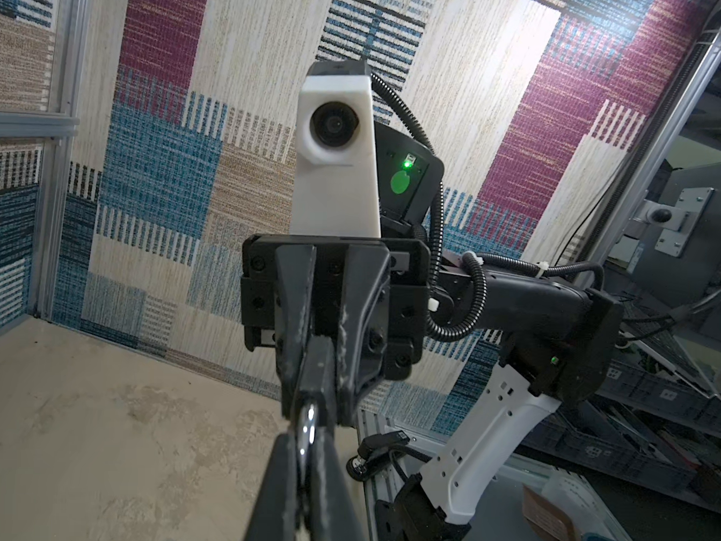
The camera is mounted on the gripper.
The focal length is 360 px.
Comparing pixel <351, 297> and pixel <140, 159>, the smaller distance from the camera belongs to pixel <351, 297>.
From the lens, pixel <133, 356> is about 68.0 centimetres away.
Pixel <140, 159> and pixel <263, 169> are 23.8 centimetres apart.
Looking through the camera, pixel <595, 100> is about 68.1 centimetres away.
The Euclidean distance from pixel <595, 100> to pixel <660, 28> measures 13.3 centimetres.
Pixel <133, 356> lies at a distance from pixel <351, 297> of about 71.2 centimetres.
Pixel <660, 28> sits 65.7 centimetres from the camera.
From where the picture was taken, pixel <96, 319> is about 72.5 centimetres away.
